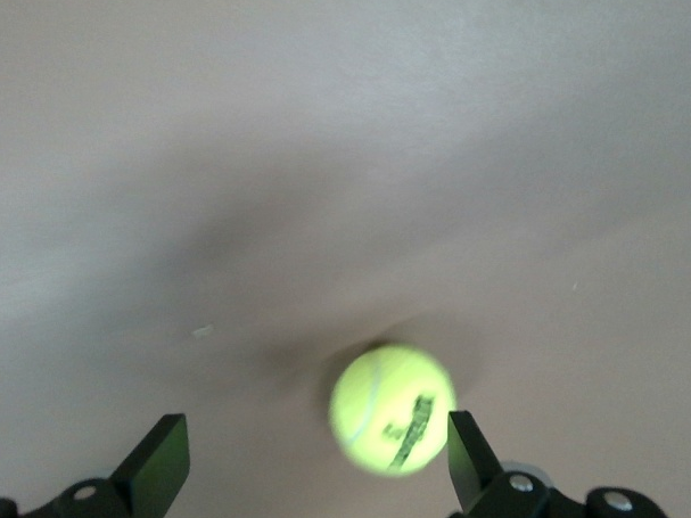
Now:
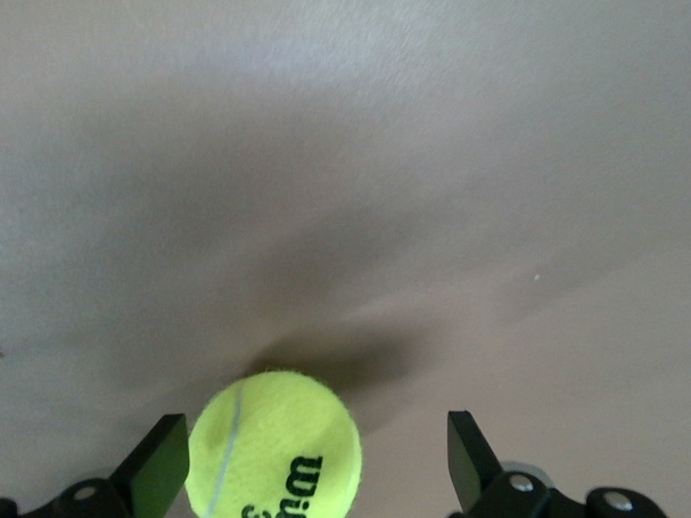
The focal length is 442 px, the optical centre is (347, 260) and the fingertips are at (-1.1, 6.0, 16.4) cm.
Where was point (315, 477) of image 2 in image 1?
[429, 410]
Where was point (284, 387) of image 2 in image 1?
[401, 355]
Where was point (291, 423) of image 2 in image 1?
[411, 376]
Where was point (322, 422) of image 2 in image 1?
[430, 377]
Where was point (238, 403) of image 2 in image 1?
[372, 364]
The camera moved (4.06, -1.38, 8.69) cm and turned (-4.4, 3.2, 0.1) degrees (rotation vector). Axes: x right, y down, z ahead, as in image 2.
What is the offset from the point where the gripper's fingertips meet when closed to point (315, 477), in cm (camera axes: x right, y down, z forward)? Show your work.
Match in image 1: (429, 410)
Lens distortion: small
Without the rotation = (429, 410) rotated by (4.4, -3.2, -0.1) degrees = (402, 372)
Disparity in y = 372 - 477 = -105 px
Pixels from centre = 372 - 260 = 112 px
Depth = (focal length * move down - pixels from centre * move ahead) / disparity = (442 * (-1.38) - 112 * 8.69) / (-105) = (-609.96 - 973.28) / (-105) = -1583.24 / (-105) = 15.1 cm
Right of the camera = (x - centre x) * depth / focal length = (315 - 347) * 15.1 / 442 = -1.1 cm
Down from the camera = (y - centre y) * depth / focal length = (477 - 260) * 15.1 / 442 = 7.4 cm
From the fingertips = (right, down, depth) - fingertips = (-1.1, 7.4, 15.1) - (-1.1, 6.0, 16.4) = (0.0, 1.4, -1.3) cm
Would closing now pinch that exact spot? maybe
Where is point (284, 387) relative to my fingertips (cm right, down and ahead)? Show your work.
Match in image 1: (401, 355)
Lens distortion: small
Without the rotation = (401, 355) rotated by (4.4, -3.2, -0.1) degrees = (376, 320)
Disparity in x = 376 - 284 = 92 px
Pixels from centre = 376 - 347 = 29 px
Depth = (focal length * move right - pixels from centre * move ahead) / disparity = (442 * 4.06 - 29 * 8.69) / 92 = (1794.52 - 252.01) / 92 = 1542.51 / 92 = 16.8 cm
Right of the camera = (x - centre x) * depth / focal length = (284 - 347) * 16.8 / 442 = -2.4 cm
Down from the camera = (y - centre y) * depth / focal length = (387 - 260) * 16.8 / 442 = 4.8 cm
From the fingertips = (right, down, depth) - fingertips = (-2.4, 4.8, 16.8) - (-1.1, 6.0, 16.4) = (-1.3, -1.2, 0.4) cm
Would closing now pinch that exact spot? maybe
